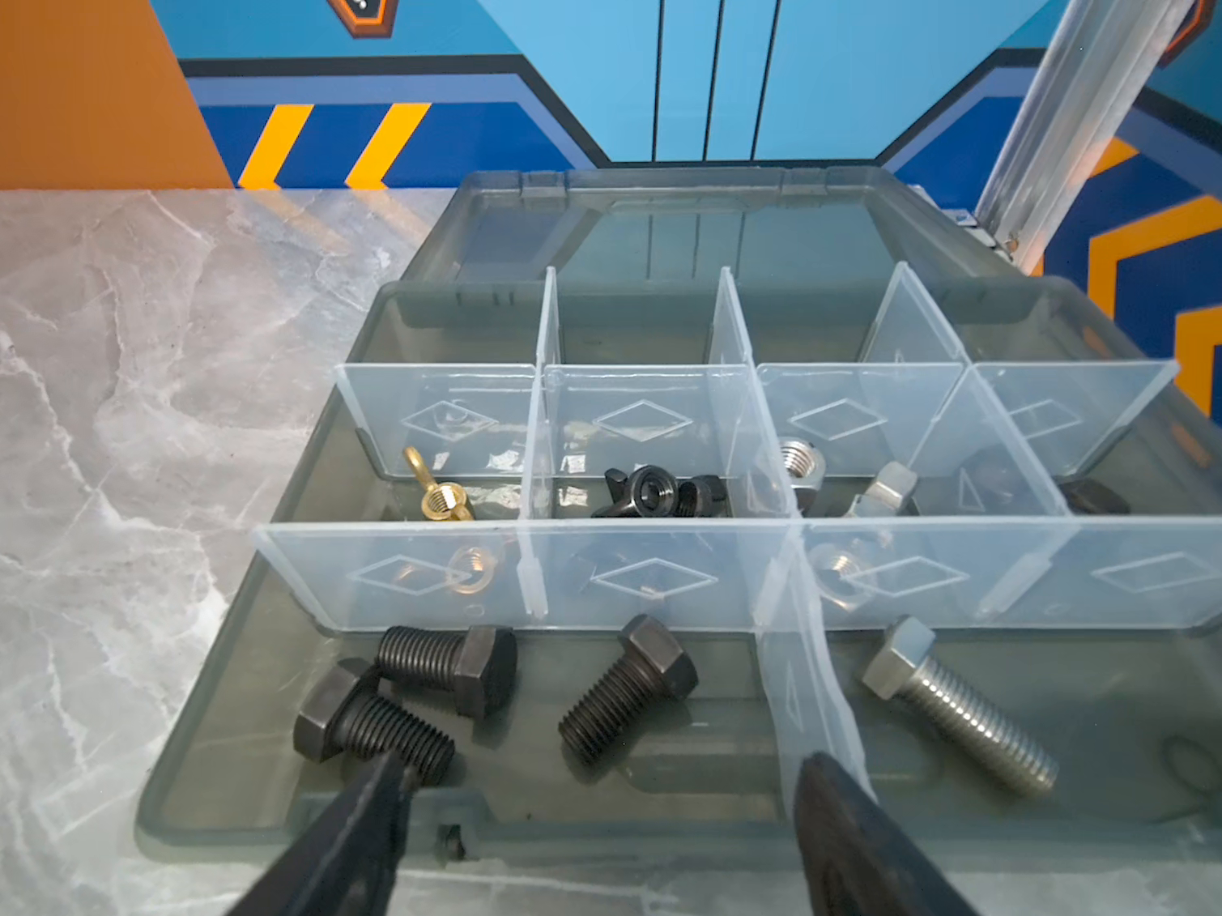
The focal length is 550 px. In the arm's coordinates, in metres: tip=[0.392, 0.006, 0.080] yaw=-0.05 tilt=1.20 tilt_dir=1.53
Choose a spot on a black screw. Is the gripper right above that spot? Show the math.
Black screw: pixel (652, 673)
Spot straight below the gripper: (600, 862)
Error right in the picture ~ 0.015 m
Error up in the picture ~ 0.039 m
Picture right, in the arm's axes = (cos(yaw), sin(yaw)) = (cos(-0.05), sin(-0.05)) = (0.999, -0.050)
Picture up, in the arm's axes = (-sin(yaw), cos(yaw)) = (0.050, 0.999)
Move = error right * picture right + error up * picture up = 0.015 * (0.999, -0.050) + 0.039 * (0.050, 0.999) = (0.017, 0.038) m
Target = tip + move = (0.392, 0.006) + (0.017, 0.038) = (0.409, 0.044) m
Distance to move = sqrt(0.017**2 + 0.038**2) = 0.042 m
Lined up (within 0.02 m)? 0.042 >= 0.02, so no
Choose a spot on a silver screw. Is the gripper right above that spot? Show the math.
Silver screw: pixel (905, 673)
Spot straight below the gripper: (600, 862)
Error right in the picture ~ 0.087 m
Error up in the picture ~ 0.037 m
Picture right, in the arm's axes = (cos(yaw), sin(yaw)) = (cos(-0.05), sin(-0.05)) = (0.999, -0.050)
Picture up, in the arm's axes = (-sin(yaw), cos(yaw)) = (0.050, 0.999)
Move = error right * picture right + error up * picture up = 0.087 * (0.999, -0.050) + 0.037 * (0.050, 0.999) = (0.089, 0.033) m
Target = tip + move = (0.392, 0.006) + (0.089, 0.033) = (0.481, 0.039) m
Distance to move = sqrt(0.089**2 + 0.033**2) = 0.095 m
Lined up (within 0.02 m)? 0.095 >= 0.02, so no
